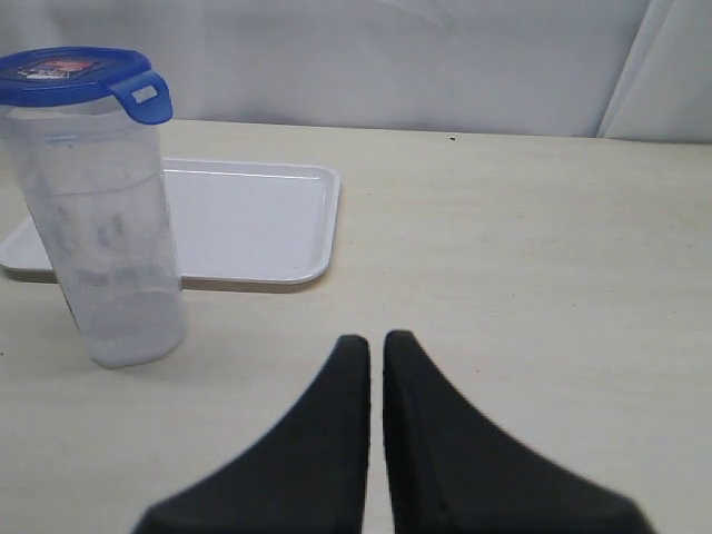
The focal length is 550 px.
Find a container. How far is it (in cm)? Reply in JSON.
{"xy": [106, 234], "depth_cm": 30.6}
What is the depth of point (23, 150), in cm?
26.7
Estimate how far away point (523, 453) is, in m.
0.069
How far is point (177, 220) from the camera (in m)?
0.513
